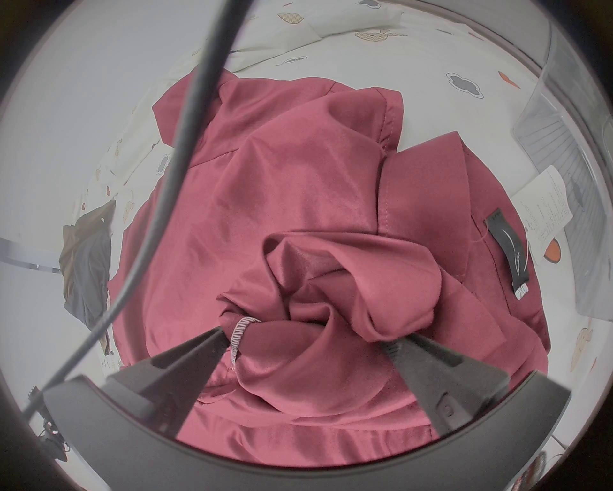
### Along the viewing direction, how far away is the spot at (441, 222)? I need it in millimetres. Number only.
67

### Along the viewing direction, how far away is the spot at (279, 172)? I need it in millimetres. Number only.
94

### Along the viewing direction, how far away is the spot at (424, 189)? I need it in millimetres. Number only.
71

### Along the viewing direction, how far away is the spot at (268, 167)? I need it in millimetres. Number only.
97

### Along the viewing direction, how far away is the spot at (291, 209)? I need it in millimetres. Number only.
99

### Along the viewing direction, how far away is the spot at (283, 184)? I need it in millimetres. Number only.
96

